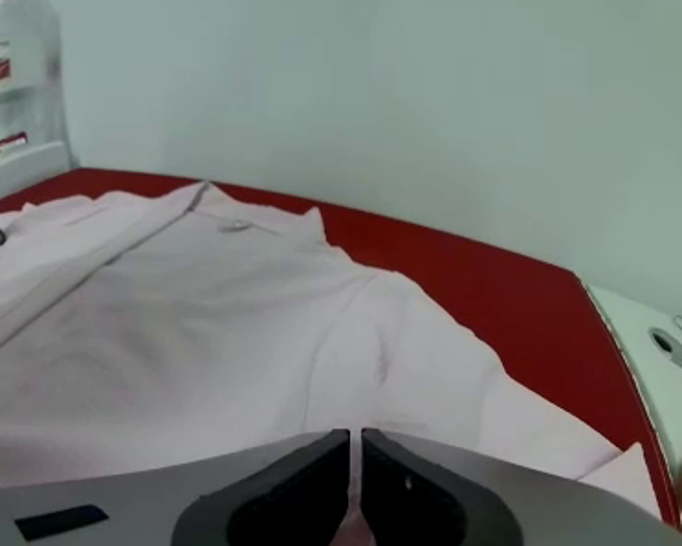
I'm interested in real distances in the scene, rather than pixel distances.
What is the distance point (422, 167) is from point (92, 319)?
1.210 ft

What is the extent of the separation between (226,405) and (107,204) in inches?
14.72

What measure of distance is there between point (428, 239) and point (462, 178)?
0.299 ft

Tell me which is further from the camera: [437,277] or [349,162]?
[349,162]

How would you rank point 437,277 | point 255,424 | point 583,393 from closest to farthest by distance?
1. point 255,424
2. point 583,393
3. point 437,277

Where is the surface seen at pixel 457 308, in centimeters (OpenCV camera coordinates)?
(9.4, 2.8, 21.1)

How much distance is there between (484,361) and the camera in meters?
0.147

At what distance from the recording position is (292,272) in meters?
0.219

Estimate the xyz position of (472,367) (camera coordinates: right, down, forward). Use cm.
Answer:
(7.5, 5.4, 14.4)

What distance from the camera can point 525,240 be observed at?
31.9cm

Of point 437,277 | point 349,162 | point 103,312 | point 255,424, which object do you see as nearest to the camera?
point 255,424

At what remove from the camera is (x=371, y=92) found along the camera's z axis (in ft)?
1.051

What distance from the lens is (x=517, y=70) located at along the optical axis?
0.243 m

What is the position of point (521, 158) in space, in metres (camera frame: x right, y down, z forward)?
(0.211, -0.140, 0.284)

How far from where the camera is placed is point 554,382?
0.490 feet

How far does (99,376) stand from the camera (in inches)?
4.60

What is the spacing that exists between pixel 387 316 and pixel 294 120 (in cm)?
33.2

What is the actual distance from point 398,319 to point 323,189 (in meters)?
0.285

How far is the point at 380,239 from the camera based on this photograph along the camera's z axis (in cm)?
30.8

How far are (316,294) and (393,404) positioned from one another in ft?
0.313

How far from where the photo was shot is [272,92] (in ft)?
1.202

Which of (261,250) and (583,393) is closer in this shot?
(583,393)

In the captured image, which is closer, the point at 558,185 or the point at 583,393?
the point at 583,393
